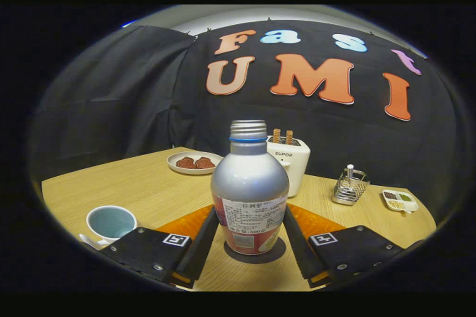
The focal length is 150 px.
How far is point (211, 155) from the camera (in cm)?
64.6
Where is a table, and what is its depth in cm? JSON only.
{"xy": [139, 185], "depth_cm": 33.3}
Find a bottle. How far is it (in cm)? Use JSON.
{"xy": [249, 190], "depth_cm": 10.3}
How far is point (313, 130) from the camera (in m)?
0.674
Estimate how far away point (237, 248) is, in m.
0.136
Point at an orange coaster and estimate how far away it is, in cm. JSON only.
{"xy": [317, 223], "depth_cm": 10.2}
